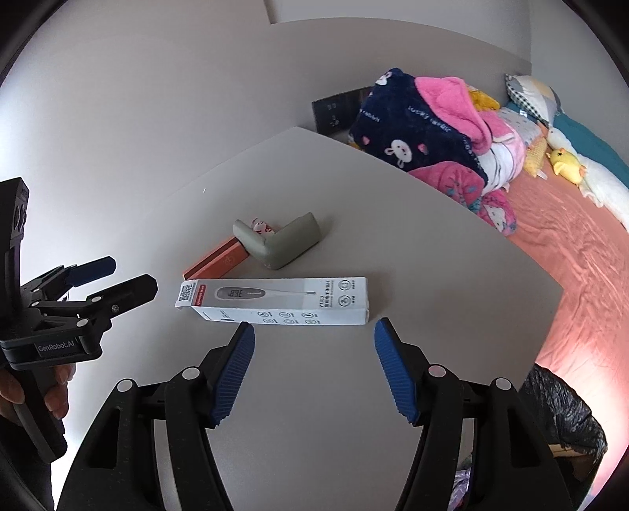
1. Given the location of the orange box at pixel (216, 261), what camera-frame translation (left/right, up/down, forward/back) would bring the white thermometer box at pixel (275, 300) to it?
Left: 0.064 m, up: 0.029 m, forward: 0.044 m.
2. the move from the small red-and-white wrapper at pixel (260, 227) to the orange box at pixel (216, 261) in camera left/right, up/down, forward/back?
Left: 0.043 m, down: 0.031 m, forward: 0.000 m.
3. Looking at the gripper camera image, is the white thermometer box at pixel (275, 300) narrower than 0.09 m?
Yes.
